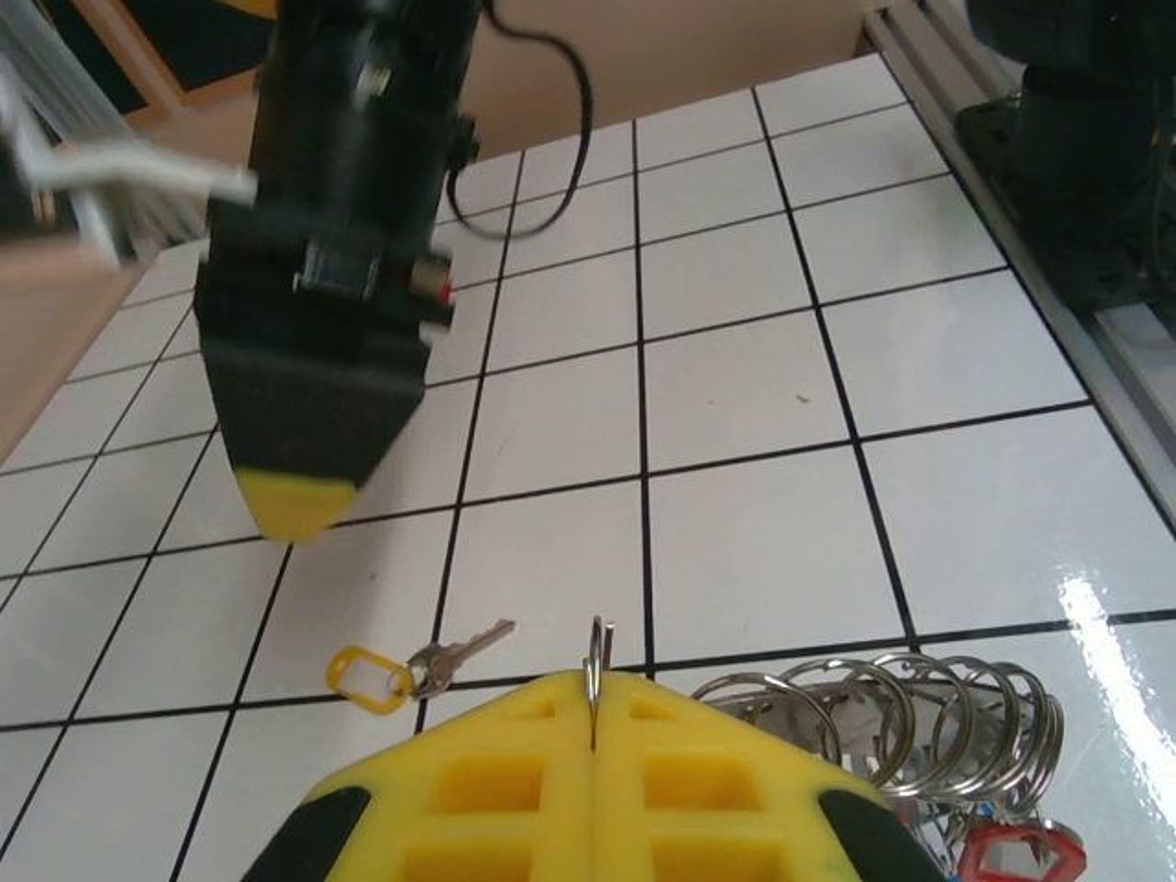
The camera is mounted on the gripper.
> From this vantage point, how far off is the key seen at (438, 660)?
about 12.7 inches
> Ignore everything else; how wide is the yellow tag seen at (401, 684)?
about 0.9 inches
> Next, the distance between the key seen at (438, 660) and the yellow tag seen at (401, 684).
about 0.7 inches
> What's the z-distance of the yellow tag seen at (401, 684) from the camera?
about 12.6 inches
